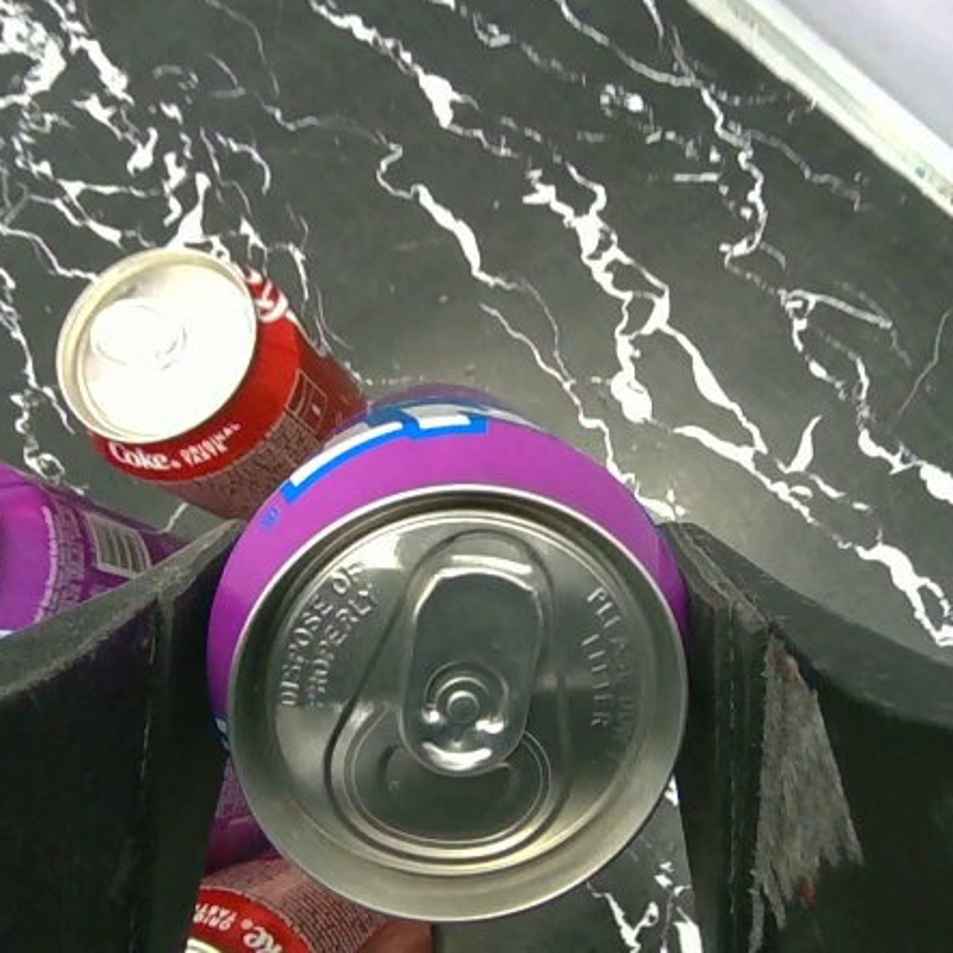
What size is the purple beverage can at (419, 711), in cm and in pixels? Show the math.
True size ~ 6.3 cm
Edge pixels: (306, 870), (596, 464)
Apparent size = sqrt((596 - 306)**2 + (870 - 464)**2) = 499 px
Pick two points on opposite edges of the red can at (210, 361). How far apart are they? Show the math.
True size ~ 6.2 cm
Edge pixels: (106, 457), (282, 295)
Apparent size = sqrt((282 - 106)**2 + (457 - 295)**2) = 239 px
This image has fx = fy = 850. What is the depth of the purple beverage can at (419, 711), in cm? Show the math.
Depth = focal length * true size / apparent size = 850 * 6.3 / 499 = 10.7 cm
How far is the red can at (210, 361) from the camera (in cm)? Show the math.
Depth = focal length * true size / apparent size = 850 * 6.2 / 239 = 22.1 cm
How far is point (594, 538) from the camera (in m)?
0.104
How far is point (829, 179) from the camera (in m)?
0.332
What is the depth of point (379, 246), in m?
0.348
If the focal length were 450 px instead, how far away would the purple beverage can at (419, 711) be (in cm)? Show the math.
Depth = focal length * true size / apparent size = 450 * 6.3 / 499 = 5.7 cm
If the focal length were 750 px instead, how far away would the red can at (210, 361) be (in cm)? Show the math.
Depth = focal length * true size / apparent size = 750 * 6.2 / 239 = 19.5 cm
